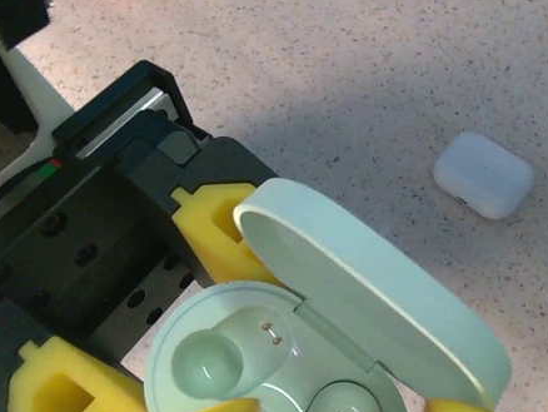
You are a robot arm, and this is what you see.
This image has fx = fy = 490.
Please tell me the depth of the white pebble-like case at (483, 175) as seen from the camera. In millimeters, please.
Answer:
Roughly 309 millimeters
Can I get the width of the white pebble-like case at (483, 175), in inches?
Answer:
Roughly 2.3 inches
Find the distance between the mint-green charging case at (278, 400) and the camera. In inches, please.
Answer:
Roughly 3.9 inches
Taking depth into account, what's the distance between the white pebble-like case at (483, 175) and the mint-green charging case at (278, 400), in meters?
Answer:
Roughly 0.245 meters
